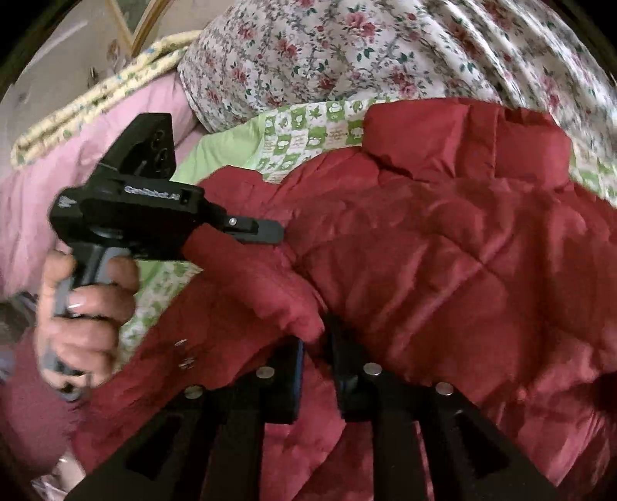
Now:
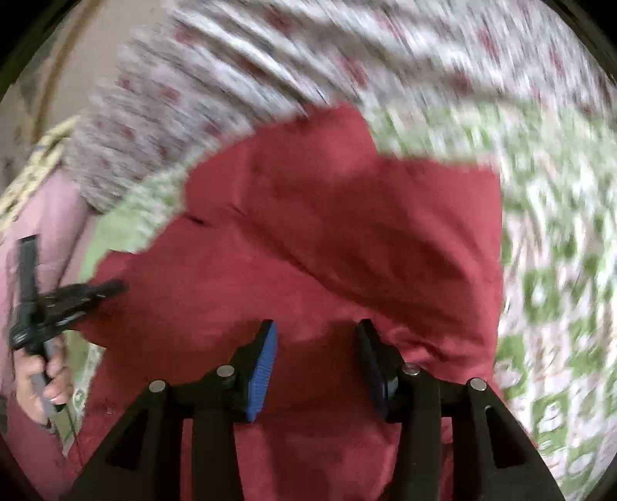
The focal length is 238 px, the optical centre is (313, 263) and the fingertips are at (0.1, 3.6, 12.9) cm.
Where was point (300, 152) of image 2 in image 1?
[525, 143]
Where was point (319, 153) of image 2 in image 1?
[543, 154]
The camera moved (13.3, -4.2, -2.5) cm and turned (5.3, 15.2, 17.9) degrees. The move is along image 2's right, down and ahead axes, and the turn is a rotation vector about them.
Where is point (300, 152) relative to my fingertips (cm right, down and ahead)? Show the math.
Match in image 1: (525, 143)
Lens distortion: too large to triangulate
Depth: about 21.8 cm
Right of the camera: about -1.3 cm
Down from the camera: about -11.0 cm
Offset = (right, down, depth) - fingertips = (-1.3, -11.0, 21.8) - (0.1, 3.6, 12.9) = (-1.4, -14.6, 8.9) cm
Between the fingers? no
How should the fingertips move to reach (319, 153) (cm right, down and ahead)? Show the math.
Match in image 1: (543, 154)
Lens distortion: too large to triangulate
Depth: about 21.1 cm
Right of the camera: about 0.6 cm
Down from the camera: about -10.5 cm
Offset = (right, down, depth) - fingertips = (0.6, -10.5, 21.1) - (0.1, 3.6, 12.9) = (0.5, -14.1, 8.2) cm
Between the fingers? no
